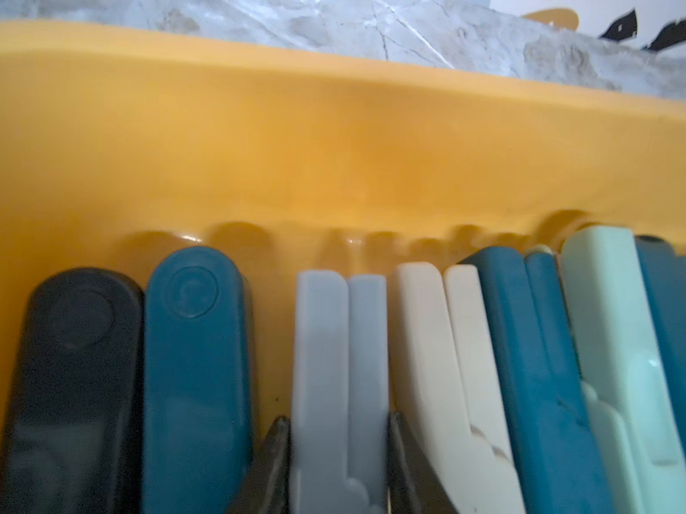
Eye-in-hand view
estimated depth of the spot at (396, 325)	4.1 in
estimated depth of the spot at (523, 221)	5.0 in
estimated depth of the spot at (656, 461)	3.7 in
